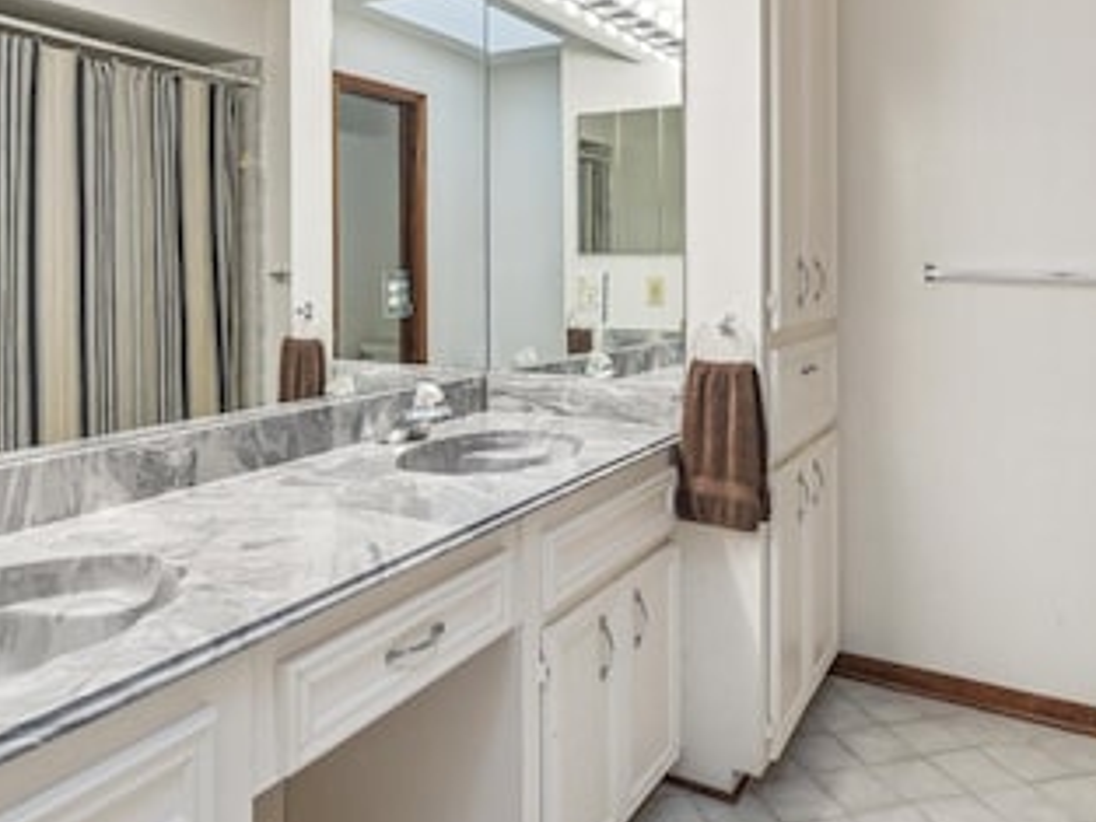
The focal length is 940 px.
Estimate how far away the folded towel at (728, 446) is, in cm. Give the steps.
Edges: (724, 360), (724, 530)
Actual size: about 36.3 cm
Apparent size = 530 - 360 = 170 px
Depth = focal length * actual size / apparent size = 940 * 36.3 / 170 = 200.7 cm
